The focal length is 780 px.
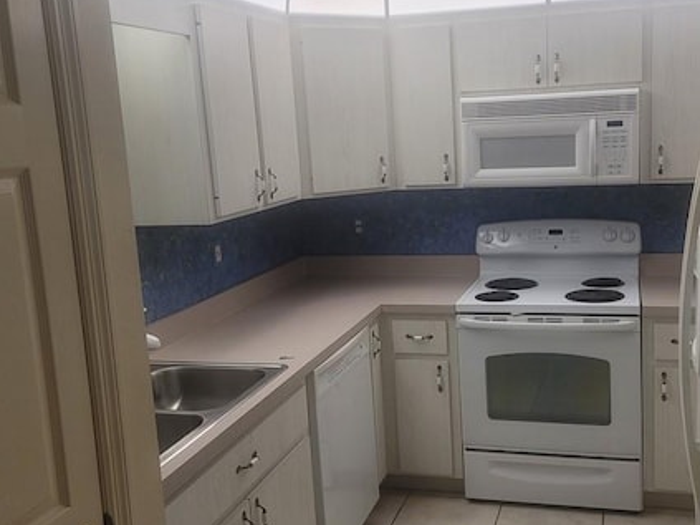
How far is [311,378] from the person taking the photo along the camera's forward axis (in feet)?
8.68

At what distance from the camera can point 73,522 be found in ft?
4.48

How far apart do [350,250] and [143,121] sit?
1688mm

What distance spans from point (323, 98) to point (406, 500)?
1.82 meters

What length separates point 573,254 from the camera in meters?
3.66

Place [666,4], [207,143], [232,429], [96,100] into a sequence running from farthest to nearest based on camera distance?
[666,4]
[207,143]
[232,429]
[96,100]

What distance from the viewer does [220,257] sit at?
11.1ft

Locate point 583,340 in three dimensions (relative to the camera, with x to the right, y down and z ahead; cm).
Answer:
(95, 32, 313)

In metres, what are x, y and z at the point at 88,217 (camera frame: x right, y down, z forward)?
(-0.45, -0.08, 1.38)

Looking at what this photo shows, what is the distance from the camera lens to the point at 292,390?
8.20 feet

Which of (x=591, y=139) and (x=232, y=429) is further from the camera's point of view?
(x=591, y=139)

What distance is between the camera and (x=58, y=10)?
1.31 m

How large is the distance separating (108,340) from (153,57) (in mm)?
1395

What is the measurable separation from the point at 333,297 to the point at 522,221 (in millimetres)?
1004

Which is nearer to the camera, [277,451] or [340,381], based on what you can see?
[277,451]

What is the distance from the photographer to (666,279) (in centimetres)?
353

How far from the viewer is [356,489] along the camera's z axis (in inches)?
121

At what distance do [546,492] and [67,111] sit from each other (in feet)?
8.79

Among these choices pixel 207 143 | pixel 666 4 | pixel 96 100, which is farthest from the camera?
pixel 666 4

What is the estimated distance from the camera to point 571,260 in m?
3.67

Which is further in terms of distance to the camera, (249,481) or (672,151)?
(672,151)

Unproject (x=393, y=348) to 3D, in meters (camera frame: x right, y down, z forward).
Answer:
(0.19, 0.38, 3.42)

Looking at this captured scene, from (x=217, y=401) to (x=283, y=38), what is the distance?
149 cm
